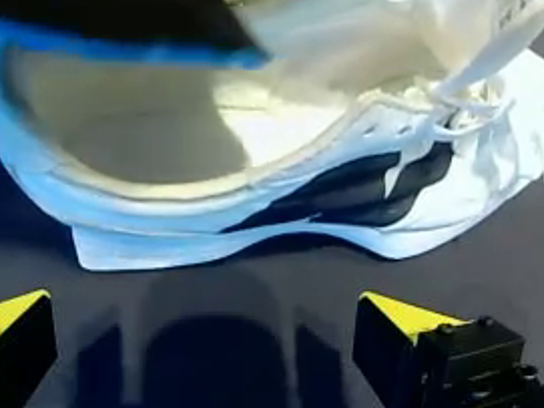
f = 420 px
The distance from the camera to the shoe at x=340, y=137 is 110 millimetres.
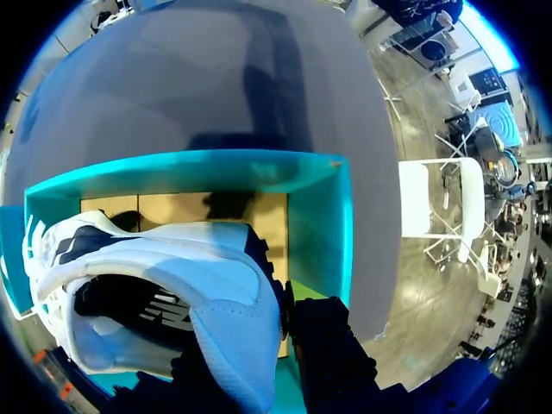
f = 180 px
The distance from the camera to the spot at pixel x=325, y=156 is 109 millimetres.
